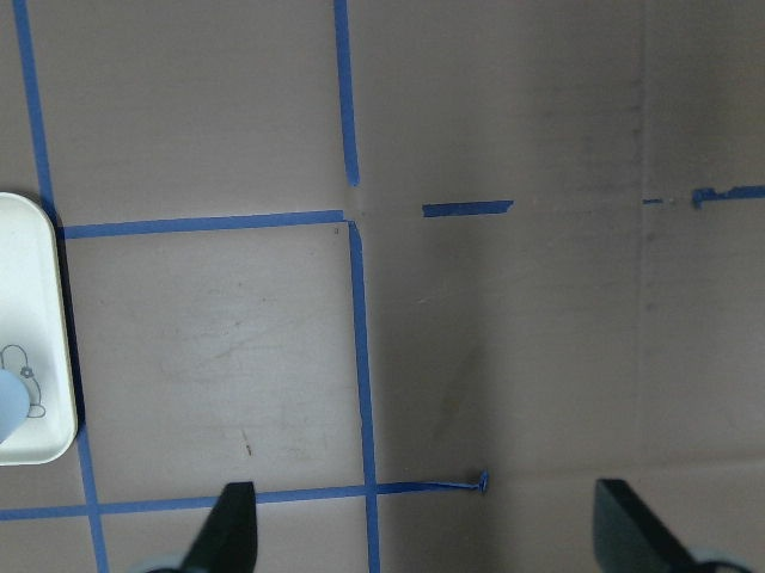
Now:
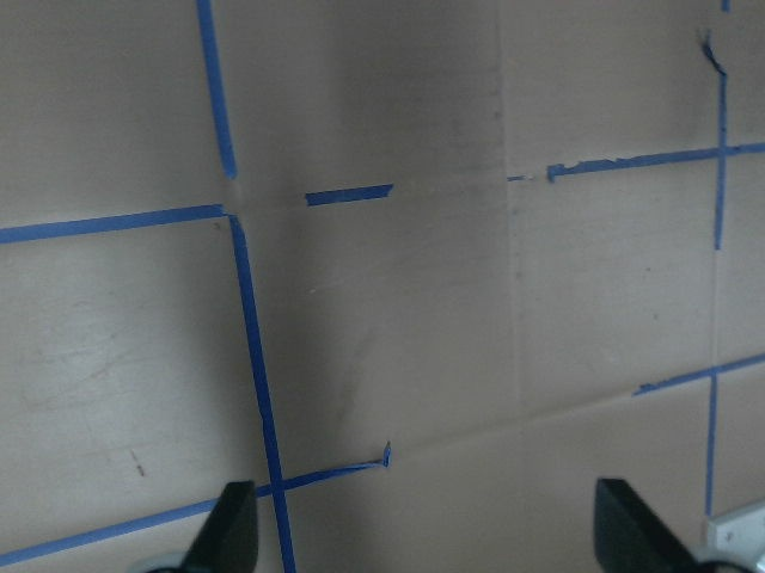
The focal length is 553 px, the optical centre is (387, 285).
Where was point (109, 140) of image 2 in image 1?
[250, 147]
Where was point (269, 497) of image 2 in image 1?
[362, 498]
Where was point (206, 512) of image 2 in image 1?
[302, 501]
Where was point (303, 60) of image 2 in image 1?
[431, 75]
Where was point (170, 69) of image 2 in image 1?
[308, 84]
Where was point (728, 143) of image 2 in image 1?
out of view
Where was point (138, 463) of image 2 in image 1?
[247, 443]
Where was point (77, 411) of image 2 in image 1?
[201, 386]
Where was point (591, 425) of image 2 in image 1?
[726, 487]
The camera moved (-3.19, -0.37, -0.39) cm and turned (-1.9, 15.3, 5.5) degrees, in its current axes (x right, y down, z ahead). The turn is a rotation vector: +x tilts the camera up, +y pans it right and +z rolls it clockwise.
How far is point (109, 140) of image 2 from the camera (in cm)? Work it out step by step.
Same point in image 1: (250, 147)
Lens distortion: small
With the camera's turn undone = (250, 147) rotated by (1.9, -15.3, -5.5) degrees = (60, 133)
Disparity in x = 60 - 109 = -49 px
Pixels from centre = 60 - 387 = -327 px
Depth = (focal length * move right - pixels from centre * move ahead) / disparity = (553 * (-3.19) - (-327) * (-0.39)) / (-49) = (-1764.07 - 127.53) / (-49) = -1891.6 / (-49) = 38.6 cm
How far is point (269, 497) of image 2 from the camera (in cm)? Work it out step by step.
Same point in image 1: (362, 498)
Lens distortion: small
With the camera's turn undone = (362, 498) rotated by (1.9, -15.3, -5.5) degrees = (231, 495)
Disparity in x = 231 - 269 = -38 px
Pixels from centre = 231 - 387 = -156 px
Depth = (focal length * move right - pixels from centre * move ahead) / disparity = (553 * (-3.19) - (-156) * (-0.39)) / (-38) = (-1764.07 - 60.84) / (-38) = -1824.91 / (-38) = 48.0 cm
